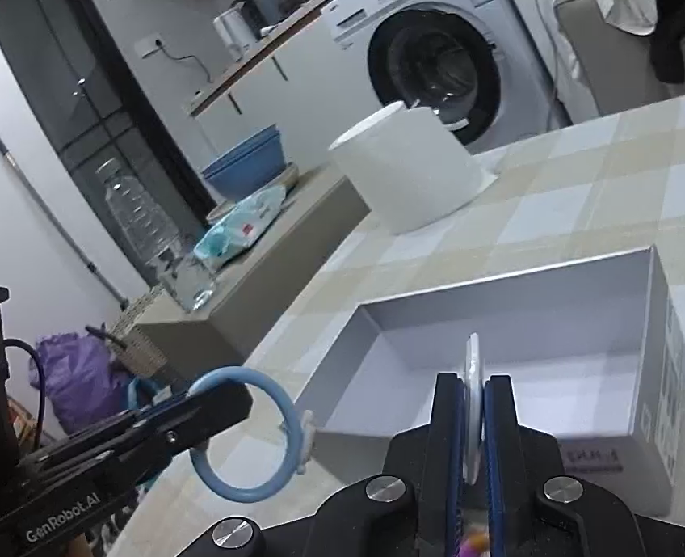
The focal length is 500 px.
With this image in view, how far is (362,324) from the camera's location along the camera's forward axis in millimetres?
307

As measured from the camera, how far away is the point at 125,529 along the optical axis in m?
0.394

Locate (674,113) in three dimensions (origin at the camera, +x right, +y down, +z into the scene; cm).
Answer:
(31.6, -16.4, 38.6)

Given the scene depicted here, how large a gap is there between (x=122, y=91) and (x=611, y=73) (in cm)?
219.6

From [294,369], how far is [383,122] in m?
0.260

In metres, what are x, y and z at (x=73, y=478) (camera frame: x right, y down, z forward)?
(-0.094, 0.064, 0.140)

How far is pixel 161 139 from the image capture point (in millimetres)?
2360

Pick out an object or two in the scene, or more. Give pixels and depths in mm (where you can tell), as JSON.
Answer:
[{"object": "water bottle", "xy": [145, 217]}, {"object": "box", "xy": [509, 346], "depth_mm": 271}]

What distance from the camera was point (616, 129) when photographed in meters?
0.434

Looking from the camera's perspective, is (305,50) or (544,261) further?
(305,50)

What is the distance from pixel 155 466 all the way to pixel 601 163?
0.420 metres

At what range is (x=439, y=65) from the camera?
1478 mm

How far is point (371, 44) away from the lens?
146.3 cm

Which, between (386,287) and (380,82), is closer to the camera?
(386,287)

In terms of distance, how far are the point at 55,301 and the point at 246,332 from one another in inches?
48.24

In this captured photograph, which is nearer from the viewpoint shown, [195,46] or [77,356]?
[77,356]

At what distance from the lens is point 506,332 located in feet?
0.865

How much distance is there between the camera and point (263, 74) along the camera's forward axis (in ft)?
6.468
